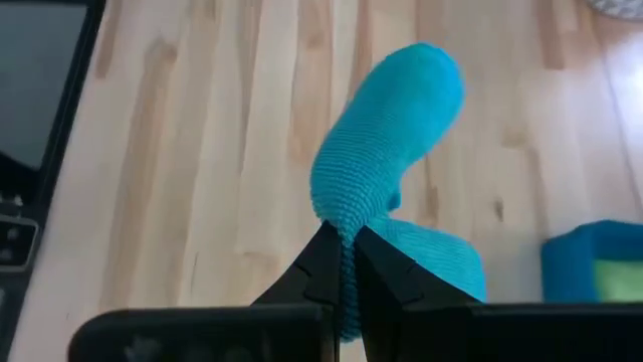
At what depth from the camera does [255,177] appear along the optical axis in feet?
1.09

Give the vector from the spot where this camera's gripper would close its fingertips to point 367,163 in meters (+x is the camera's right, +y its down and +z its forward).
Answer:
(0.005, -0.024, 0.001)

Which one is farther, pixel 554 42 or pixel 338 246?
pixel 554 42

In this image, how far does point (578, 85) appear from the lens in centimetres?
36.3

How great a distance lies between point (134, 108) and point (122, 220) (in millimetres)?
123

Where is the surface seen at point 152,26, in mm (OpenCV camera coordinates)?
(-198, -181, 382)

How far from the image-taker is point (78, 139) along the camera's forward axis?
0.34 m

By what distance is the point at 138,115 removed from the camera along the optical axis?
351 mm

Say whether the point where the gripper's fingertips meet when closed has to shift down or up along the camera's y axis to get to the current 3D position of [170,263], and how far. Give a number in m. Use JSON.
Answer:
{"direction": "down", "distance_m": 0.061}

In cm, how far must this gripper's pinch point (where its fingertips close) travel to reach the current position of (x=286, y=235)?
21.6

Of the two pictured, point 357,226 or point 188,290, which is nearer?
point 357,226

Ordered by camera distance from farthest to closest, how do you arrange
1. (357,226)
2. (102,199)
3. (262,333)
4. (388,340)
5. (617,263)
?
(102,199)
(617,263)
(357,226)
(388,340)
(262,333)

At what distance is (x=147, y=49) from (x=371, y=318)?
1.333 ft

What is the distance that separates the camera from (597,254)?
0.963 feet

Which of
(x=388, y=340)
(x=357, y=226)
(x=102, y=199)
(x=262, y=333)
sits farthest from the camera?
(x=102, y=199)

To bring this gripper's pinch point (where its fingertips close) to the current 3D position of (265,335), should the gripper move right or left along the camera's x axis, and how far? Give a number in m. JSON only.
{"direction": "left", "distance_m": 0.016}

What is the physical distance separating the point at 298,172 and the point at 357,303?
0.816ft

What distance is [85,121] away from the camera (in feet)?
1.14

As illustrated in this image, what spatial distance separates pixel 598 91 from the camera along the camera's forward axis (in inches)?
14.21

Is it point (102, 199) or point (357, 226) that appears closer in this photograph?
point (357, 226)

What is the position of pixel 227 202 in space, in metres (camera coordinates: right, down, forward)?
(-0.092, 0.022, 0.326)

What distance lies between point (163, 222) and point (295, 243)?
0.13m

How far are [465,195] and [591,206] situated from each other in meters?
0.13

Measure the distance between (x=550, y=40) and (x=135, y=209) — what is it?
496 mm

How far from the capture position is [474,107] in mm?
356

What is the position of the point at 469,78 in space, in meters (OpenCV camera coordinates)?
(0.168, -0.114, 0.365)

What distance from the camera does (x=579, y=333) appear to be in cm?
3.5
